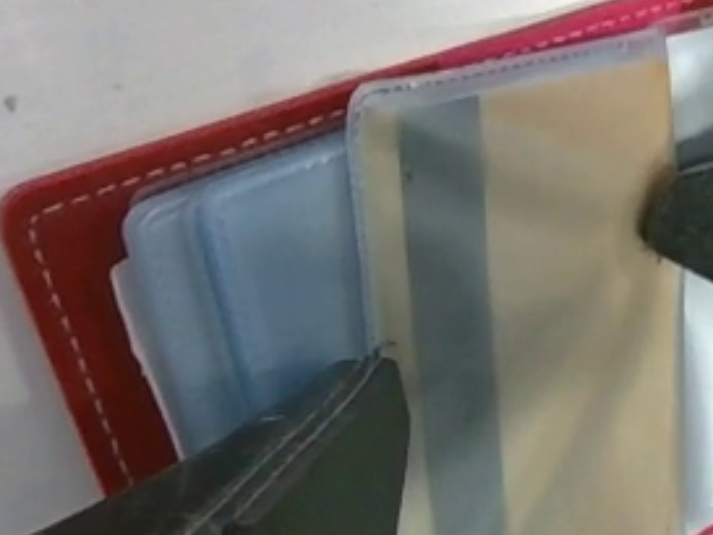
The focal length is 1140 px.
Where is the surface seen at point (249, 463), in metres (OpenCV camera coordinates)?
(-0.009, 0.018, 0.107)

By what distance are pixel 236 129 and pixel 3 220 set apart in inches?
1.13

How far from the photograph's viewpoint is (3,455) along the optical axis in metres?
0.15

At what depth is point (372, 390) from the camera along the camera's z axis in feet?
0.44

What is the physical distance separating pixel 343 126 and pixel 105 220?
3.2 cm

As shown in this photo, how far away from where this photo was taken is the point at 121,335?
0.497ft

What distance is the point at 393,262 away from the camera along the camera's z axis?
0.16 metres

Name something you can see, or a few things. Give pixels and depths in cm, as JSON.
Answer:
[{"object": "gold credit card", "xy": [552, 322], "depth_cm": 17.4}]

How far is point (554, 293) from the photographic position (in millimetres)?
173

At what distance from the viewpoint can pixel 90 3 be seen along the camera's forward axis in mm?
137

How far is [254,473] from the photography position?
0.10 m

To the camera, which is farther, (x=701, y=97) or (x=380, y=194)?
(x=701, y=97)

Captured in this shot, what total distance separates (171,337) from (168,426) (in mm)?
14

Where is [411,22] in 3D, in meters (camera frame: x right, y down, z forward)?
(0.008, -0.033, 0.154)

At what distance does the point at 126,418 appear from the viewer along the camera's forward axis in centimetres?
15.5

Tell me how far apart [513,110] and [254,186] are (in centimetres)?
3.9

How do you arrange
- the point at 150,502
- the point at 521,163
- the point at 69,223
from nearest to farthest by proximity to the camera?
1. the point at 150,502
2. the point at 69,223
3. the point at 521,163

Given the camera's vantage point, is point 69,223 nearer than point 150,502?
No
